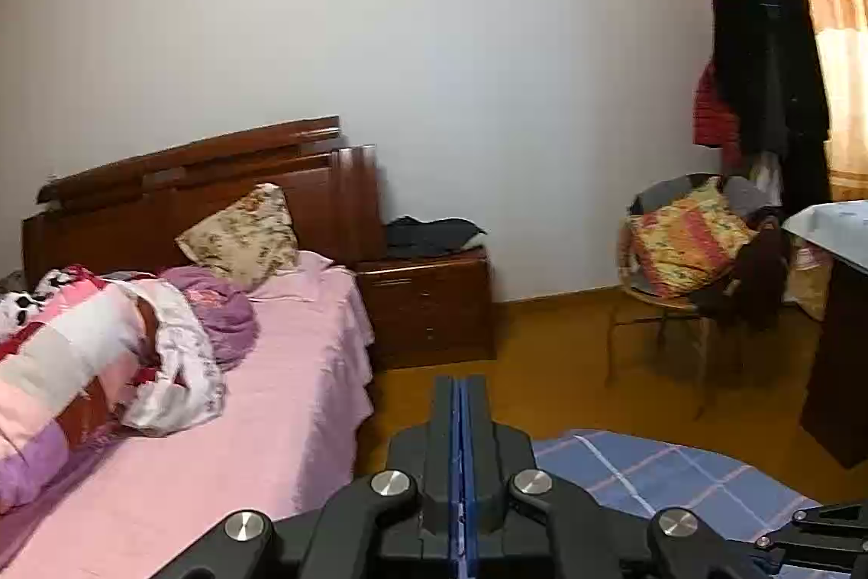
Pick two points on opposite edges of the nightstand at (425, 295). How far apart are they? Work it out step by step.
Real size ≈ 45.4 cm
Edges: (421, 258), (434, 364)
Size in pixels = √((434 − 421)² + (364 − 258)²) = 107 px
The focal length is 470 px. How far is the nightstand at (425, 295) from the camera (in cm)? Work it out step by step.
Depth = focal length × real size ÷ size in pixels = 470 × 45.4 ÷ 107 = 199.4 cm
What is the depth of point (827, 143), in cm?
155.6
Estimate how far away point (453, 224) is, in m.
2.099
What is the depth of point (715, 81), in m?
1.727
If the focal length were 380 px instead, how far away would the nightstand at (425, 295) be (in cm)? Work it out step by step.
Depth = focal length × real size ÷ size in pixels = 380 × 45.4 ÷ 107 = 161.2 cm
